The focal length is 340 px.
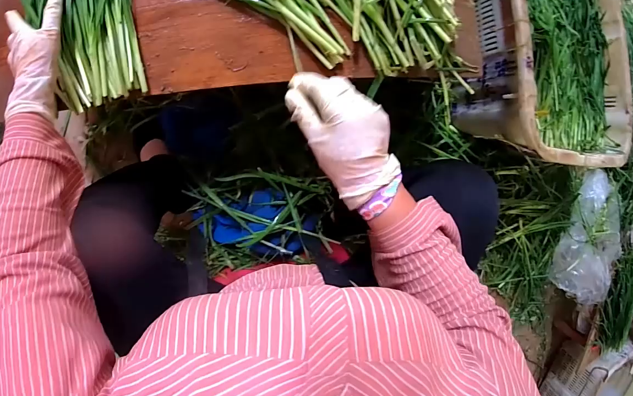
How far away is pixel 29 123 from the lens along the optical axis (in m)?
0.231

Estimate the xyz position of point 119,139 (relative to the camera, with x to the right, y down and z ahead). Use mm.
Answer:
(-461, -132, 688)

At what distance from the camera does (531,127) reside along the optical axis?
46.6 centimetres

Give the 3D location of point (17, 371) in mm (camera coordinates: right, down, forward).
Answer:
(-183, 124, 132)

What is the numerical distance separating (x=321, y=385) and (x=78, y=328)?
186 mm

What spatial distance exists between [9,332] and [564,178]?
4.159 feet

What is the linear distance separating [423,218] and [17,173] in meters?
0.393

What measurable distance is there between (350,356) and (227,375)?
8.0cm

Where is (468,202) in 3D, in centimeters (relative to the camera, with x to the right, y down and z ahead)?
(19.4, 0.9, 40.0)

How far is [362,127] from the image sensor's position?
299mm

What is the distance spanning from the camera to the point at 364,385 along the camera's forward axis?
18.9cm

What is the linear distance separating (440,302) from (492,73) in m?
0.475

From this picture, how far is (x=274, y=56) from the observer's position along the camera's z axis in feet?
1.251

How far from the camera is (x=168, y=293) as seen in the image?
0.380 m

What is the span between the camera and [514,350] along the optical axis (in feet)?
0.795

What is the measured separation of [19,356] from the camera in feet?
0.464

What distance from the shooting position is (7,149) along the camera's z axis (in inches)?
8.46
